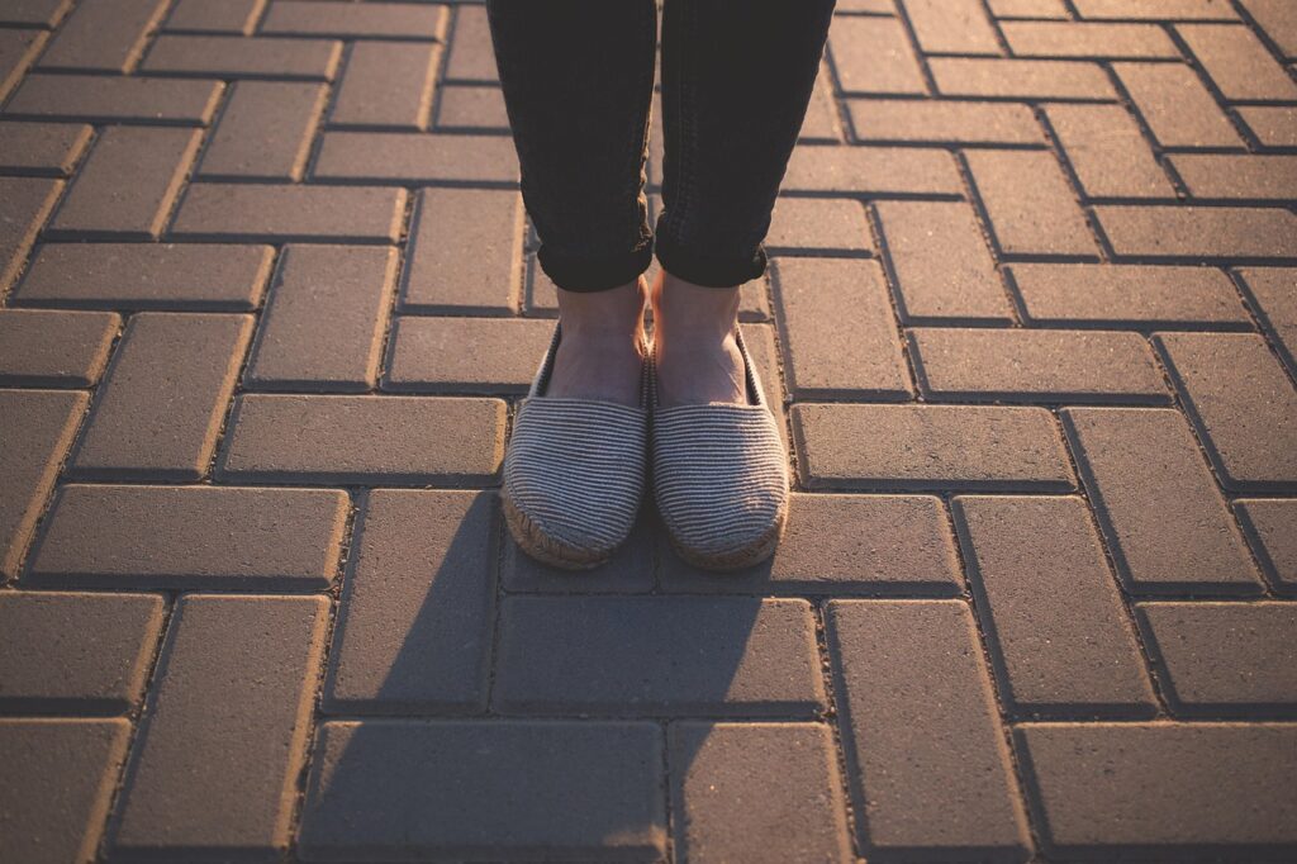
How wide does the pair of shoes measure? Approximately 18.2 cm.
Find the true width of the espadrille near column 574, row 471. Approximately 8.9 cm.
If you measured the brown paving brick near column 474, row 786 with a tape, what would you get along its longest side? Approximately 20.1 cm.
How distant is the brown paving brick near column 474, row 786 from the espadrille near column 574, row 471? Approximately 20.4 cm.
